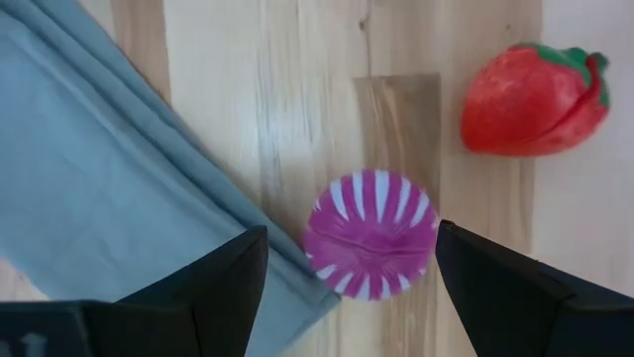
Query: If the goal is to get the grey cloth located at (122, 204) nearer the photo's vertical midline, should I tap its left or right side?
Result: left
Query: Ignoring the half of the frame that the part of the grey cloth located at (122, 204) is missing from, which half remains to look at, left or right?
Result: left
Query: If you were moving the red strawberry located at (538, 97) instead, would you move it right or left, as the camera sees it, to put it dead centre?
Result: left
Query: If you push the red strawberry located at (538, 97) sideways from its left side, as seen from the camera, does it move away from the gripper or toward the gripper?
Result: away from the gripper
